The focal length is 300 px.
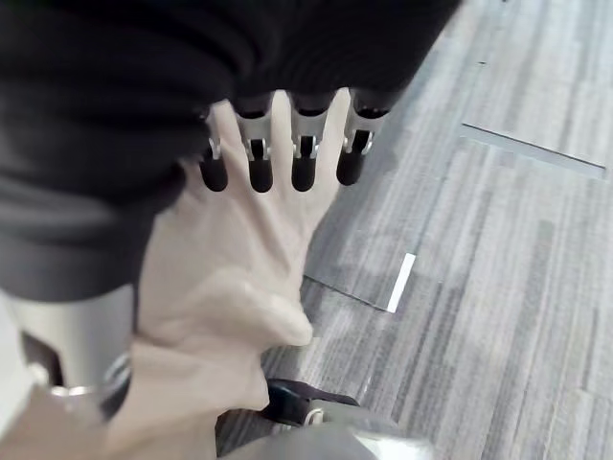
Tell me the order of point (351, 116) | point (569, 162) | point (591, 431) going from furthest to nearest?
point (569, 162) > point (591, 431) > point (351, 116)

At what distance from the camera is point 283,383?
0.47 metres

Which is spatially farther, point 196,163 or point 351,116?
point 196,163

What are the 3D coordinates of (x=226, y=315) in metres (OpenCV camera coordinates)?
(-0.056, 0.053, 0.232)

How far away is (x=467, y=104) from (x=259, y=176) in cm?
64.6

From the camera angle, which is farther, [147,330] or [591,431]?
[591,431]

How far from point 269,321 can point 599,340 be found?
0.59 meters

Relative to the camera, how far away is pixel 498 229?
22.32 inches

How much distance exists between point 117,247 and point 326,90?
0.07 meters

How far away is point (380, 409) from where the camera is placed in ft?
1.64

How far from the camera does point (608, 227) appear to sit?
21.88 inches

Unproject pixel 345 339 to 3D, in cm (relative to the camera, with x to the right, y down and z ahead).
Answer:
(8.1, 16.4, 53.0)

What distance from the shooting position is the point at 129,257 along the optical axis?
0.218 feet

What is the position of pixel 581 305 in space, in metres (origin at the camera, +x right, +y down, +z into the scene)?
(0.493, 0.102, 0.523)

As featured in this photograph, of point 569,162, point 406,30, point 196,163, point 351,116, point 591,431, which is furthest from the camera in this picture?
point 569,162

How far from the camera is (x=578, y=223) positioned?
1.841 ft

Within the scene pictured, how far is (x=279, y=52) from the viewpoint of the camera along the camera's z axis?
2.59 inches

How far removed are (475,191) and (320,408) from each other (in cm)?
49.0

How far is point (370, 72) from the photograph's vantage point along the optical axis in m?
0.08

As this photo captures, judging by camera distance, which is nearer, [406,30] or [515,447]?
[406,30]

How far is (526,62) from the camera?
2.156 ft

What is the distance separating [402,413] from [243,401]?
0.33 meters

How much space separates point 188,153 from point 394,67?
5.5 cm
